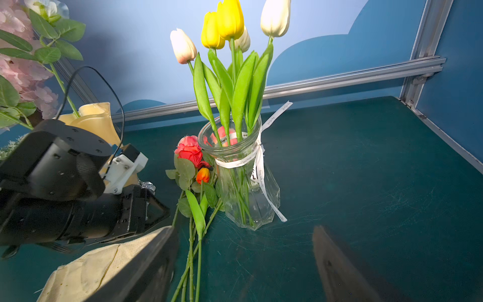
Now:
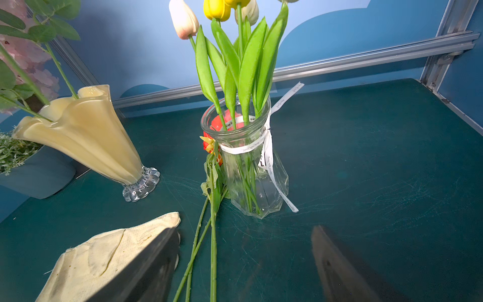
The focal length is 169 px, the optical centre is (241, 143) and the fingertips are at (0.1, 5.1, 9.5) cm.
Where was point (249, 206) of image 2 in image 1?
[243, 218]
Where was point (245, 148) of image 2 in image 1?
[238, 162]
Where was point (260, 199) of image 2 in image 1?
[253, 211]
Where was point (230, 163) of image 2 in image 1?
[224, 176]
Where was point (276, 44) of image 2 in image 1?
[264, 73]
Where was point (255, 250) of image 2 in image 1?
[248, 261]
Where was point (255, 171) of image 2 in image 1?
[248, 184]
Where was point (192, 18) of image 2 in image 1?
[191, 46]
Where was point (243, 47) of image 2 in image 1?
[236, 72]
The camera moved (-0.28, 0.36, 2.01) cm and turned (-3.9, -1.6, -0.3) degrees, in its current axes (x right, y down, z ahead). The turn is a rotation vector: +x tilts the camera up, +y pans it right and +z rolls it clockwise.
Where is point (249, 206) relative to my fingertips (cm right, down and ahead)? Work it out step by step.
In image 1: (243, 218)
Lens distortion: small
Without the rotation = (243, 218) rotated by (3.9, 1.6, 0.3) degrees = (247, 205)
Disparity in x = 247 − 249 = -2 px, too small to triangulate
Estimated depth ≈ 28.4 cm
Right of the camera ≈ 1.4 cm
Down from the camera ≈ 9.9 cm
Offset = (right, down, depth) − fingertips = (1.4, 9.9, 28.4) − (0.1, 5.1, 9.5) = (1.3, 4.8, 18.9) cm
Between the fingers? no
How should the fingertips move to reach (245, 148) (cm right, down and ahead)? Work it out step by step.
In image 1: (238, 162)
Lens distortion: small
Without the rotation = (238, 162) rotated by (3.9, 1.6, 0.3) degrees = (243, 150)
Disparity in x = 243 − 245 = -2 px, too small to triangulate
Estimated depth ≈ 21.9 cm
Right of the camera = (x − centre x) × depth / focal length = (245 − 241) × 21.9 / 169 = 0.5 cm
Down from the camera = (y − centre y) × depth / focal length = (148 − 143) × 21.9 / 169 = 0.6 cm
Offset = (right, down, depth) − fingertips = (0.5, 0.6, 21.9) − (0.1, 5.1, 9.5) = (0.4, -4.5, 12.4) cm
Between the fingers? no
